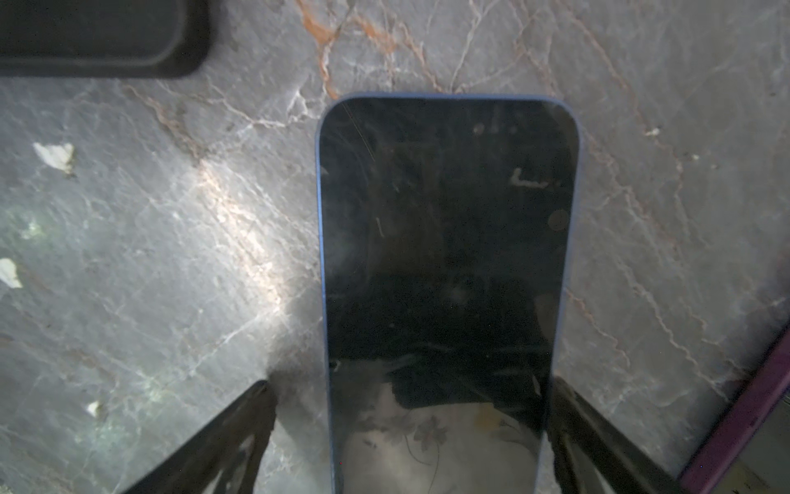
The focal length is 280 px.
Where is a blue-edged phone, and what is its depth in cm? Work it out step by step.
Location: (444, 235)
Opposite edges: (322, 293), (562, 293)
Apparent size = 562 − 322 = 240 px
True size ≈ 7.3 cm
Distance = focal length × true size / apparent size = 280 × 7.3 / 240 = 8.5 cm
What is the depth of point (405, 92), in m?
0.081
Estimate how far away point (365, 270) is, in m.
0.083
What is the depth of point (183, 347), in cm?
9.4
